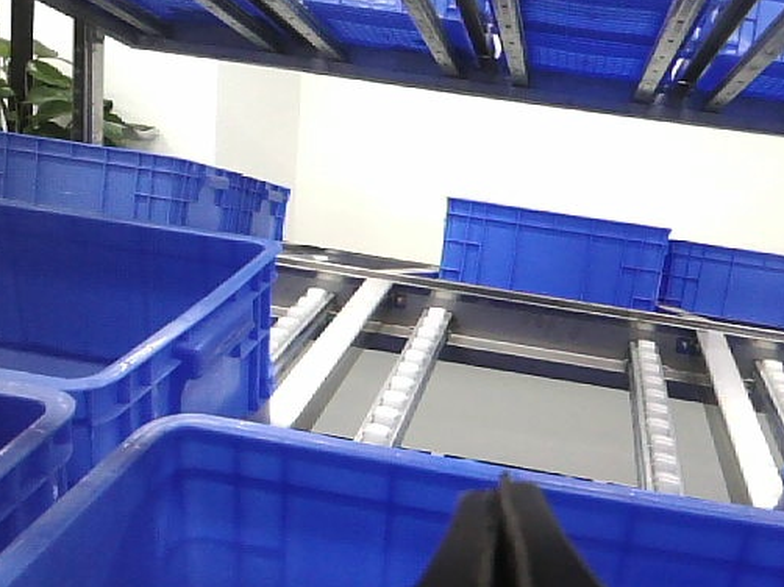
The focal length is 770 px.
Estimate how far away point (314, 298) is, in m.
1.085
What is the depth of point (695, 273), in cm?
182.8
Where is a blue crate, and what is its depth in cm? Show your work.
Pixel: (592, 259)
Edge pixels: (445, 239), (661, 270)
Apparent size = sqrt((661 - 445)^2 + (270 - 239)^2) = 218 px
True size: about 42.4 cm
Depth = focal length * true size / apparent size = 770 * 42.4 / 218 = 149.8 cm
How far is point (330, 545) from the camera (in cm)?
47.3
